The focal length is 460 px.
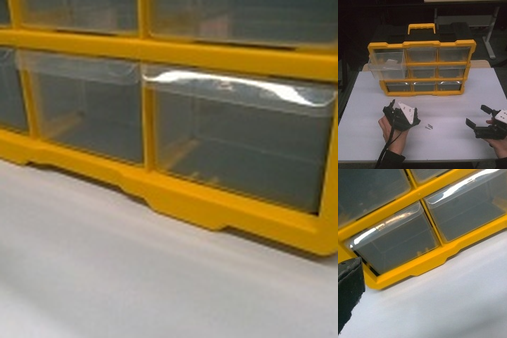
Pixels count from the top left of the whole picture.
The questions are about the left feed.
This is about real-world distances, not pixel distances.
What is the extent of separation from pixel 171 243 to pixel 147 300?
0.174 ft

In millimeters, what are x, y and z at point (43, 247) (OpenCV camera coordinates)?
(-84, 53, 302)

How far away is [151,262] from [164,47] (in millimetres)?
131

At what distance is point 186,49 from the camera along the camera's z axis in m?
0.28

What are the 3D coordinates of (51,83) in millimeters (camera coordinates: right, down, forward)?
(-93, -68, 358)

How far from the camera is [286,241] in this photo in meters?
0.29

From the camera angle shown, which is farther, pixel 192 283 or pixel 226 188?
pixel 226 188

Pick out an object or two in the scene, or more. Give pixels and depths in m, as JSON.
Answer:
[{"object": "organizer", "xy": [226, 77], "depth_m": 0.269}]

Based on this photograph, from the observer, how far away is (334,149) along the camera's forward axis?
25.6cm

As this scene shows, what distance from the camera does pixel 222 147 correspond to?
30.2 cm

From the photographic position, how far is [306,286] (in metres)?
0.27

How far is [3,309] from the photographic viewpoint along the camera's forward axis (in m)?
0.25

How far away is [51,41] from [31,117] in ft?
0.27

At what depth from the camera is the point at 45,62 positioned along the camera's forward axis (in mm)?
337

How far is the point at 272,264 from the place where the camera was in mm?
285

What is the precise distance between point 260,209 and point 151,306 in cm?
9.1

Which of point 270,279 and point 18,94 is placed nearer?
point 270,279
